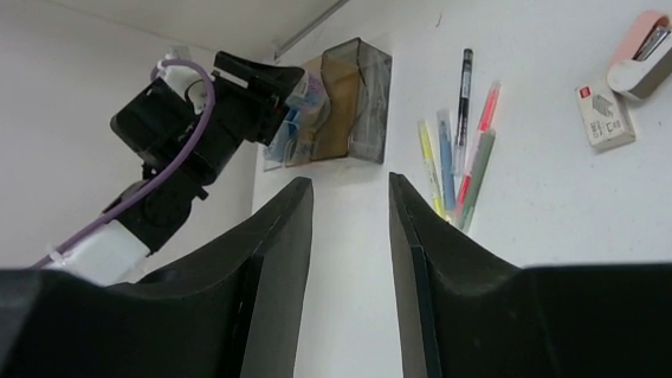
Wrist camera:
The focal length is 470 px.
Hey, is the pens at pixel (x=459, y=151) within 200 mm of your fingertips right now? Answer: No.
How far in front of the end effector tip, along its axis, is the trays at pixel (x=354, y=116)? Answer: Roughly 311 mm ahead of the tips.
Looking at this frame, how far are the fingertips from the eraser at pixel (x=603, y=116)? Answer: Something like 295 mm.
